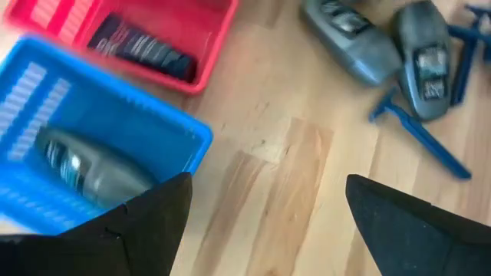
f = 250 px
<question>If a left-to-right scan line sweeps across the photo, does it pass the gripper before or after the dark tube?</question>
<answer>after</answer>
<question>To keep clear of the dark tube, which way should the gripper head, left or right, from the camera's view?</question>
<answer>right</answer>
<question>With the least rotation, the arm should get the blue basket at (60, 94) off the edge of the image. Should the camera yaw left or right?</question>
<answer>right</answer>
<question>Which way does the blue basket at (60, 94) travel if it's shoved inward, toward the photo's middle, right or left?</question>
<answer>right</answer>
